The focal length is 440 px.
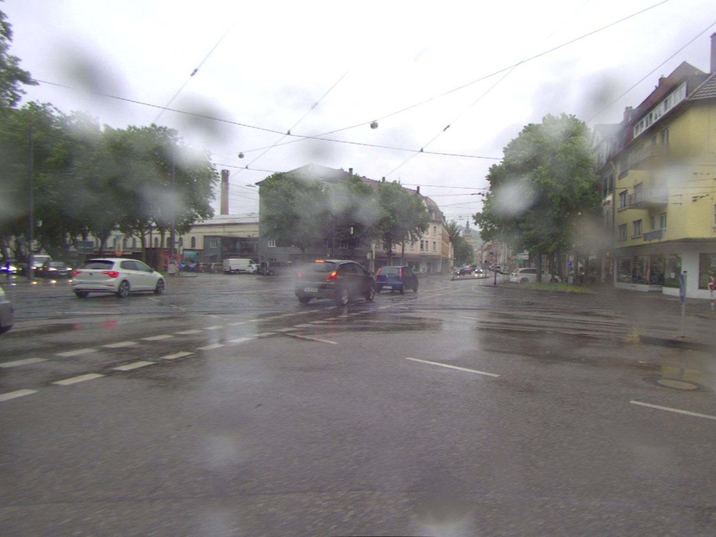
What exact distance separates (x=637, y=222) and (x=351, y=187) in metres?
39.2

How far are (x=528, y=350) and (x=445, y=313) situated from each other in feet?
18.0

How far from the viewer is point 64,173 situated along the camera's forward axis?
59034 mm

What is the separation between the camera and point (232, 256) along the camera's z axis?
225ft

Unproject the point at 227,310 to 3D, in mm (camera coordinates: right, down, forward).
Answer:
(-3630, 1140, 12542)

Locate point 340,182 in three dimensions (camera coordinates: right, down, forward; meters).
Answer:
(-2.47, -12.17, 65.66)

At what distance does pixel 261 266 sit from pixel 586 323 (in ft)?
185

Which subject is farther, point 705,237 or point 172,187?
point 172,187

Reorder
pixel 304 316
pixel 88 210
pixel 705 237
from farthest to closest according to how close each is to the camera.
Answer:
pixel 88 210 → pixel 705 237 → pixel 304 316

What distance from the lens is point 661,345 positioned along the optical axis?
27.4 ft

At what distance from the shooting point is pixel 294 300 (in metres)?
15.0

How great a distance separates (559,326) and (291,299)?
28.0 ft

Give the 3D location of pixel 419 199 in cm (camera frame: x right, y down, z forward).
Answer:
(1050, -1114, 7382)

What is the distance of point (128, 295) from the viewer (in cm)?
1718

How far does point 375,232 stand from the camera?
65.4 m

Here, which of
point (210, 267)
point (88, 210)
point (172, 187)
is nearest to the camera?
point (172, 187)

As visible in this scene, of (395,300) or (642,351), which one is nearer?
(642,351)

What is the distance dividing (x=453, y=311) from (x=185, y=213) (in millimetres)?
59869

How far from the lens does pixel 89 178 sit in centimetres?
6043

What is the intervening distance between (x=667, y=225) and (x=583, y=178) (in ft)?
25.6

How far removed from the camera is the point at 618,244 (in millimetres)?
33131

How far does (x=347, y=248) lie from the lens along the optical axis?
7441 cm

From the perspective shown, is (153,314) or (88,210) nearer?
(153,314)
